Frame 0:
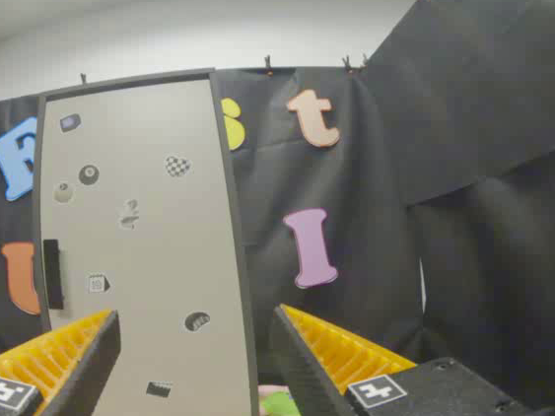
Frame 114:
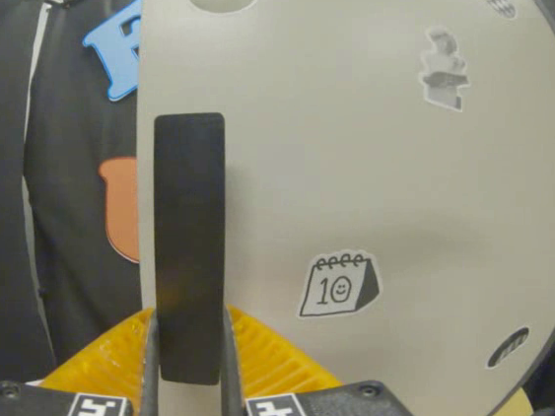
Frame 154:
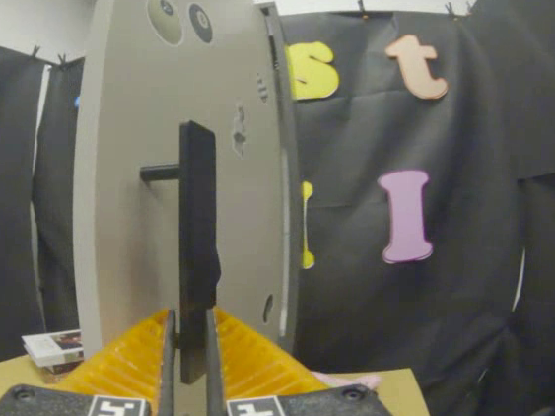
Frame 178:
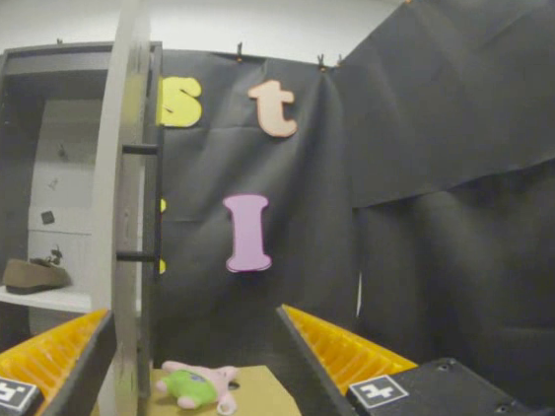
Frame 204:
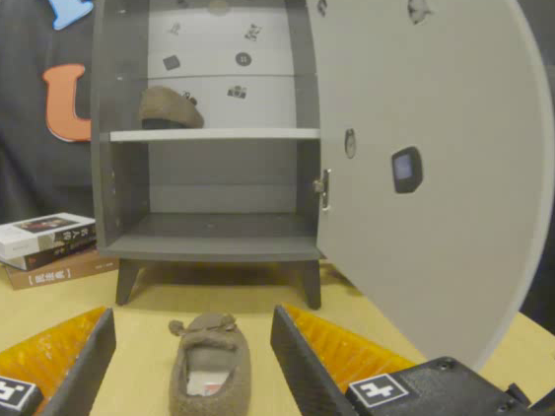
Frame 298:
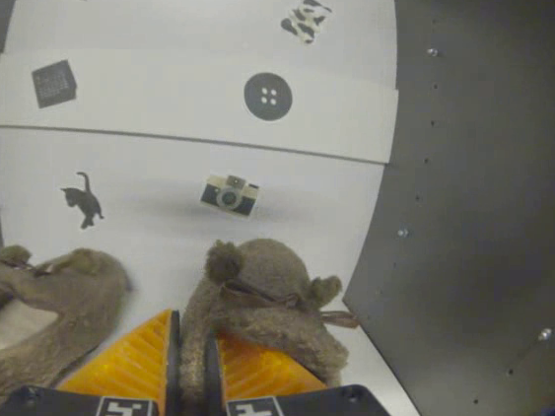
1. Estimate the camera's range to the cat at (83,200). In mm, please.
215 mm
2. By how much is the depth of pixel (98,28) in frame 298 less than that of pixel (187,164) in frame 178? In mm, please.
893 mm
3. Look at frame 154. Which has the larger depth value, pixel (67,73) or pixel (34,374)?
pixel (67,73)
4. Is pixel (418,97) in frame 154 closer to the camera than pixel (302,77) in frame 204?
nope
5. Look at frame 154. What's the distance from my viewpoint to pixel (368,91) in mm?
955 mm
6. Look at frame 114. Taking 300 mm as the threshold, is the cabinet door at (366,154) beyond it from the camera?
nope
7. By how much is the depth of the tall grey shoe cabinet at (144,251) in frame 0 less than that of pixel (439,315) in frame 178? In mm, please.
277 mm
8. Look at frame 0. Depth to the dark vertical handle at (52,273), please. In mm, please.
479 mm
